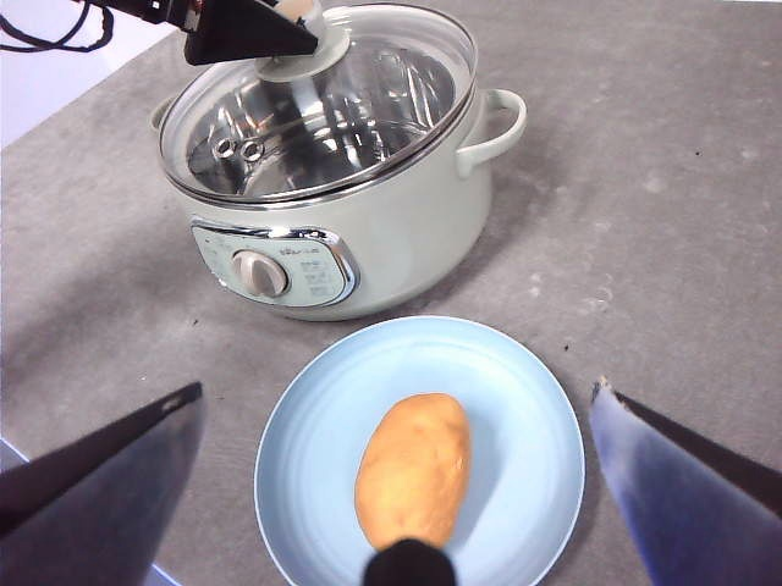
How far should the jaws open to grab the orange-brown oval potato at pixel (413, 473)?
2.4 in
